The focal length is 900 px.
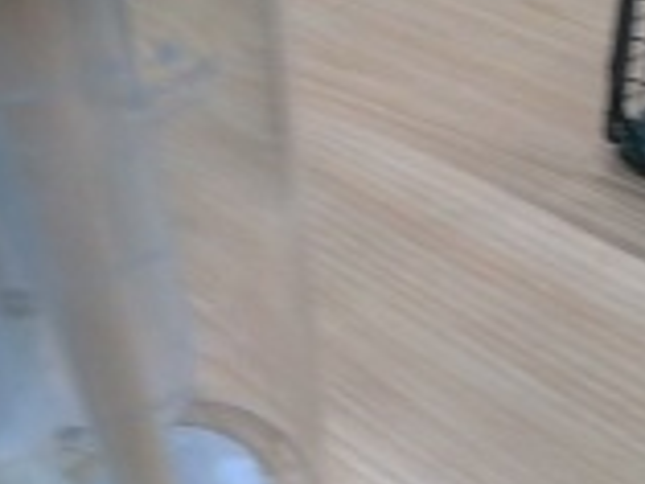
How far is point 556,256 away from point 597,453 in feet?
0.219

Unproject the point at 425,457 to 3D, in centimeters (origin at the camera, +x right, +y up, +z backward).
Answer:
(2.3, -4.7, -19.9)

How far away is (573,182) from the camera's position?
273 millimetres

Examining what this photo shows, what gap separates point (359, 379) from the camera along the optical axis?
218 millimetres

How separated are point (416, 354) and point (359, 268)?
0.120ft

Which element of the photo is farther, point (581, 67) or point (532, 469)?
point (581, 67)

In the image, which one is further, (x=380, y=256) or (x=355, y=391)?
(x=380, y=256)

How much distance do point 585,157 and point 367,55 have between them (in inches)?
4.13

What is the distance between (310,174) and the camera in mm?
288

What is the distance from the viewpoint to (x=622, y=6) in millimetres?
246

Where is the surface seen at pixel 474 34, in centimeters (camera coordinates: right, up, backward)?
(6.2, 8.4, -35.8)

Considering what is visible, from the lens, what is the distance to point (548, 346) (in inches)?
8.72

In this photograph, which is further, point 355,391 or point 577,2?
point 577,2

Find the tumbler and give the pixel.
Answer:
(92, 223)

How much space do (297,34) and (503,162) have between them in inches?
4.88

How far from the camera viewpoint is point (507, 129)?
0.987 ft

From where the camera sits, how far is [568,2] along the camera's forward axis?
0.374 meters

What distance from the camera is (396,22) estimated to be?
37.2 centimetres
